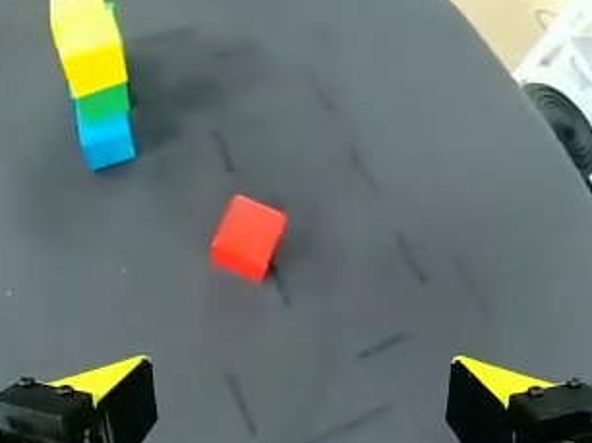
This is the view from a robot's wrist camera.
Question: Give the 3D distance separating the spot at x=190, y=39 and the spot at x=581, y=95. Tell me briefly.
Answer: The estimated distance from the spot at x=581, y=95 to the spot at x=190, y=39 is 141.4 cm.

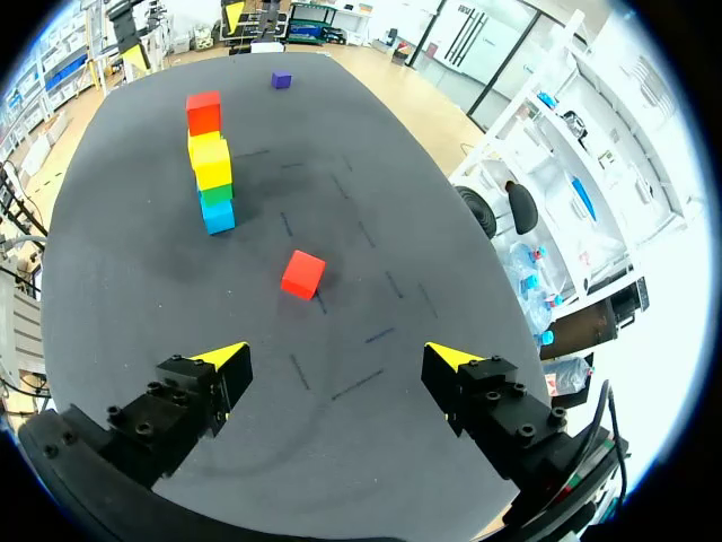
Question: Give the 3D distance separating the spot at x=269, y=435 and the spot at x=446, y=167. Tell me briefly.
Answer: The estimated distance from the spot at x=446, y=167 to the spot at x=269, y=435 is 196.2 cm.

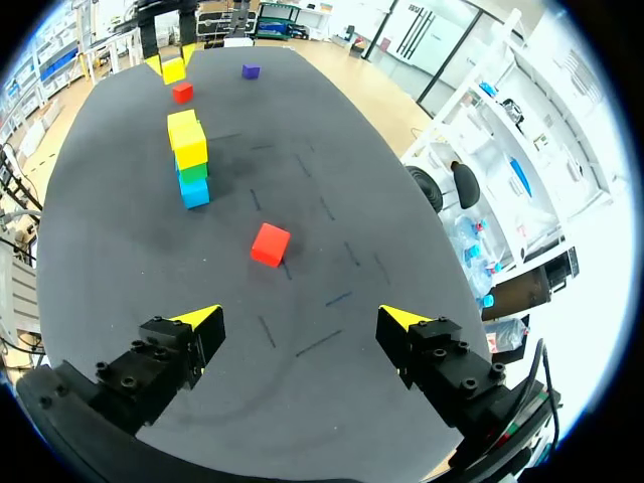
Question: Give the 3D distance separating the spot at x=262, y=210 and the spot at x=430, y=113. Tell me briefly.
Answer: The estimated distance from the spot at x=430, y=113 to the spot at x=262, y=210 is 331.0 cm.

